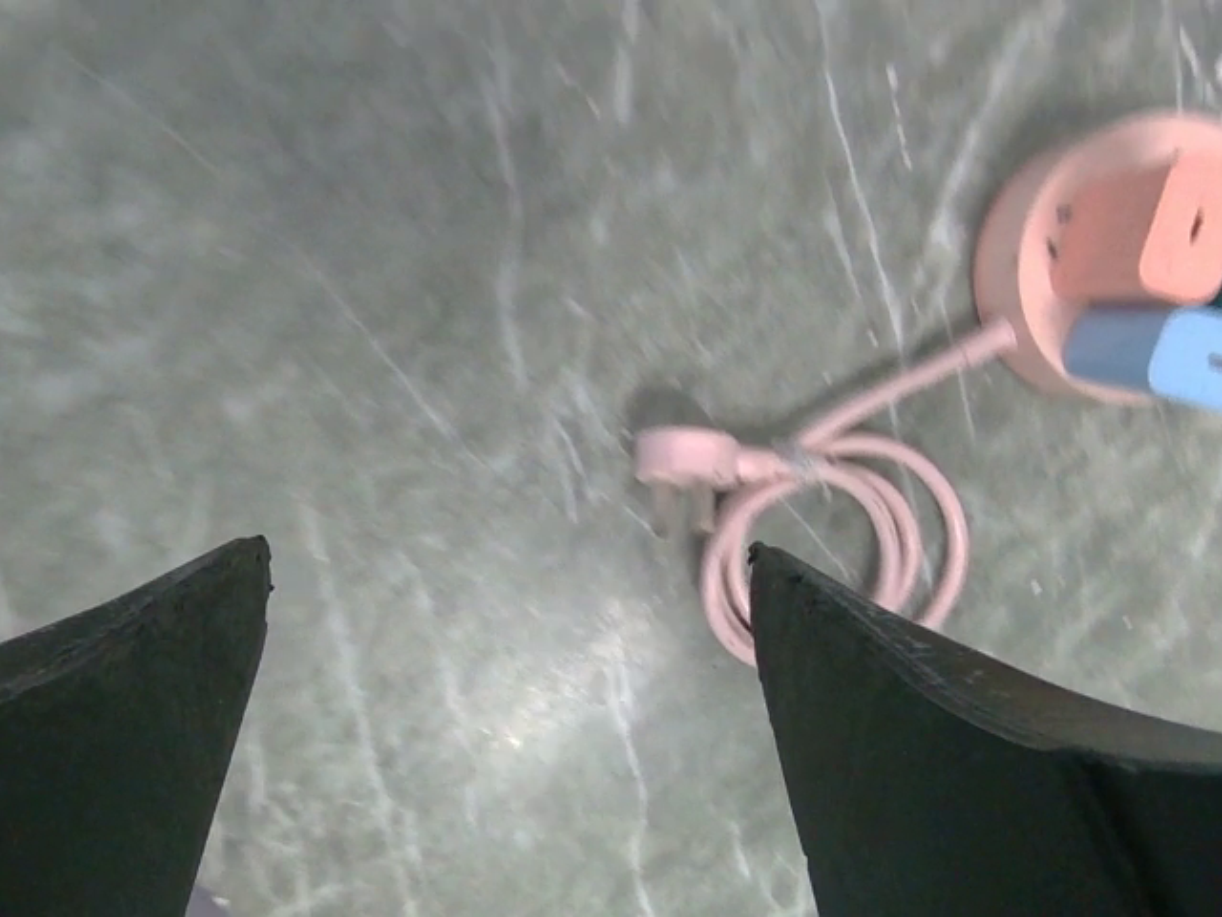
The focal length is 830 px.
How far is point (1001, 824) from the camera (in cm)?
6.8
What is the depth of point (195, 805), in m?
0.119
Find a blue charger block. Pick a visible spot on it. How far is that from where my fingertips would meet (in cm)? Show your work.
Where the fingertips would meet: pixel (506, 560), depth ≈ 14.9 cm
Blue charger block: pixel (1201, 358), depth ≈ 25.1 cm
Forward = object depth - fingertip depth = 25.1 - 14.9 = 10.2 cm
Right of the fingertips ≈ 21.0 cm
Down from the fingertips ≈ -5.0 cm
Total distance = sqrt(forward^2 + right^2 + down^2) = sqrt(10.2^2 + 21.0^2 + (-5.0)^2) = 23.9 cm
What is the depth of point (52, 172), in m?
0.294
